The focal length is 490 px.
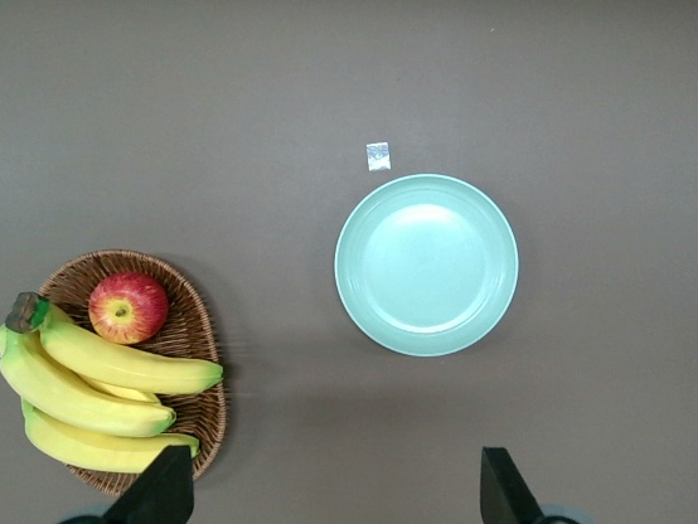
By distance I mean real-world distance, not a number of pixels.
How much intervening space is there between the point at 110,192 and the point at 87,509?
37.7 centimetres

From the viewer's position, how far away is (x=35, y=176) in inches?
22.24

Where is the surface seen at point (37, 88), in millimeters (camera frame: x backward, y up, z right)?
(-559, 193, -347)

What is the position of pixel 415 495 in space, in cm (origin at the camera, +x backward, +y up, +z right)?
(-56.2, -27.4, 7.8)

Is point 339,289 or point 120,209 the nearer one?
point 339,289

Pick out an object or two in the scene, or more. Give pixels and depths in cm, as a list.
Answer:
- small pale scrap (378, 155): 54.3 cm
- plate (427, 263): 53.9 cm

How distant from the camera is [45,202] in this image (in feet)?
1.856

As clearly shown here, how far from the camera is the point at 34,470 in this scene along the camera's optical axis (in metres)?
0.584

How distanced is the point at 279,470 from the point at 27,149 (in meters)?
0.465

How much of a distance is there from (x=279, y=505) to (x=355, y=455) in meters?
0.110

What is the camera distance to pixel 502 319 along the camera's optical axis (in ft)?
1.787

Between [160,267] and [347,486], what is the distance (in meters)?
0.327

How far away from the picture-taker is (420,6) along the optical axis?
0.533m

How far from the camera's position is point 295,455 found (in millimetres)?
567

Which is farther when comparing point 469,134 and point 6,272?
point 6,272

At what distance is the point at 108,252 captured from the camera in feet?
1.735

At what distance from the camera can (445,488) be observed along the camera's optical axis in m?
0.559
